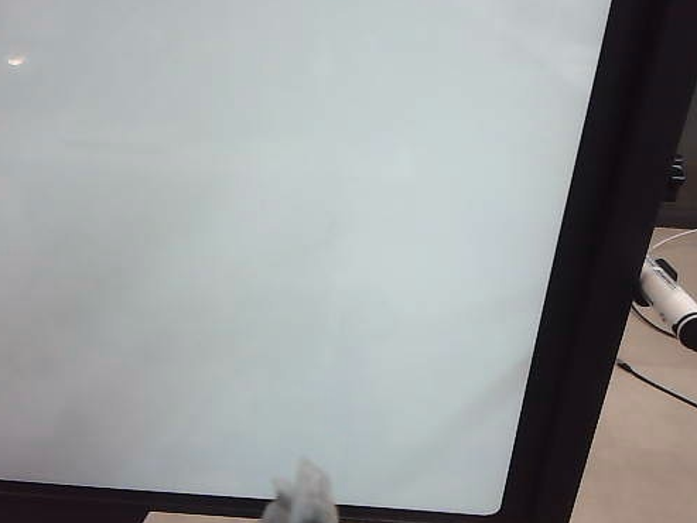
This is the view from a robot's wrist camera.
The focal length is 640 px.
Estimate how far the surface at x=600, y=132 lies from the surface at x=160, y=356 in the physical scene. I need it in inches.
I get 9.7 in.

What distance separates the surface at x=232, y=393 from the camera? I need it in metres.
Roughly 0.357 m.

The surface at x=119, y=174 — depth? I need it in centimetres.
That's 30.2 cm.

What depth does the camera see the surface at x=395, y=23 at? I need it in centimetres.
Approximately 26.4 cm.

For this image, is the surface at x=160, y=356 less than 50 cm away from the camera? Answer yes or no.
yes

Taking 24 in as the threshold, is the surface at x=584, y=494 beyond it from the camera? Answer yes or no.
yes

